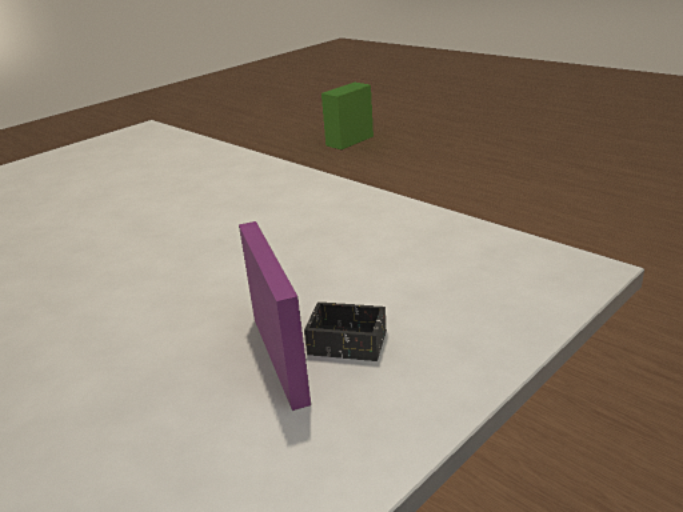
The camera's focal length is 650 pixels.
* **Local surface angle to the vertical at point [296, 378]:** 0 degrees
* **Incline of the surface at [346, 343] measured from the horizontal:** 90 degrees
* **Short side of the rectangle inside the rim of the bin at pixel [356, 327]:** 0.047 m
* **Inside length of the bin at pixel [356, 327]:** 0.070 m
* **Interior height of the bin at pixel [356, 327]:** 0.029 m
